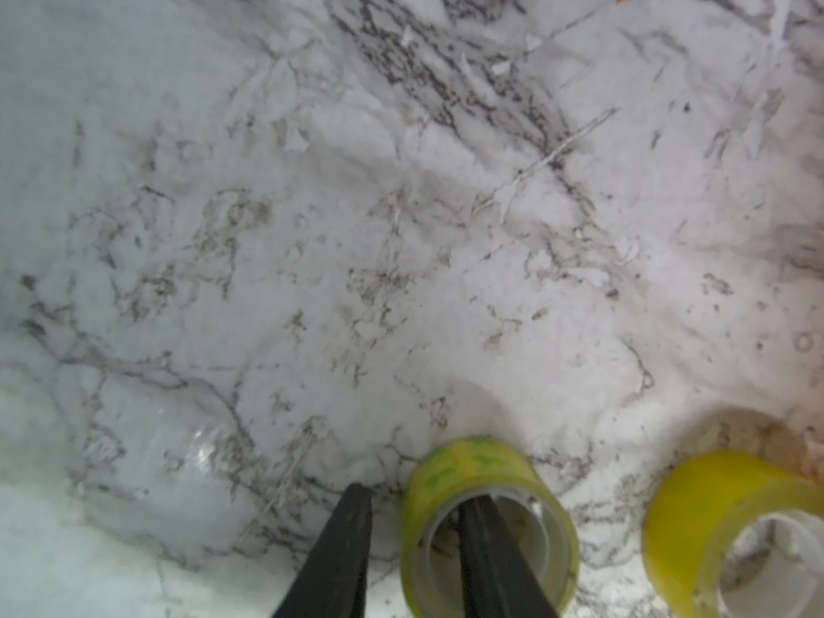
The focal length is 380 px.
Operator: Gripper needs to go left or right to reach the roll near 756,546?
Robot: Should be right.
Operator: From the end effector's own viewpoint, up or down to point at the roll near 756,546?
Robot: It has to go down to point at the roll near 756,546.
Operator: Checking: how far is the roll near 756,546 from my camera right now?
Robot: That's 9.6 cm.
